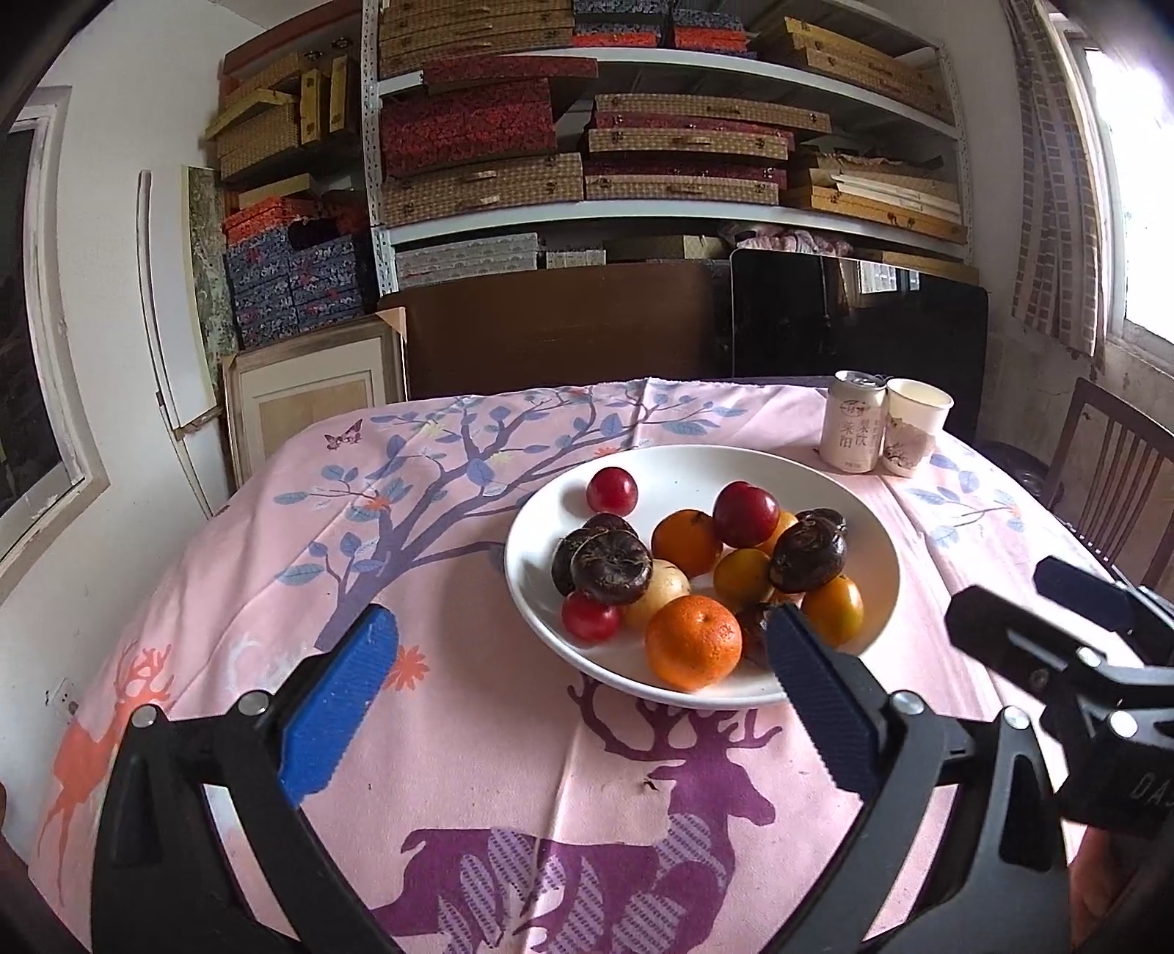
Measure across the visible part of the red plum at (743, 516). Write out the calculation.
Actual size ≈ 3.9 cm
Edge pixels: (728, 547), (758, 487)
Apparent size = sqrt((758 - 728)^2 + (547 - 487)^2) = 67 px
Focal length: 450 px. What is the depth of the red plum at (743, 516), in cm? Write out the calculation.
Depth = focal length * actual size / apparent size = 450 * 3.9 / 67 = 26.2 cm
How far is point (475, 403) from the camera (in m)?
0.591
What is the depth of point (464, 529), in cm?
34.6
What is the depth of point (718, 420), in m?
0.499
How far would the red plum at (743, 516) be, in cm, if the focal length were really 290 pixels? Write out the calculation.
Depth = focal length * actual size / apparent size = 290 * 3.9 / 67 = 16.9 cm
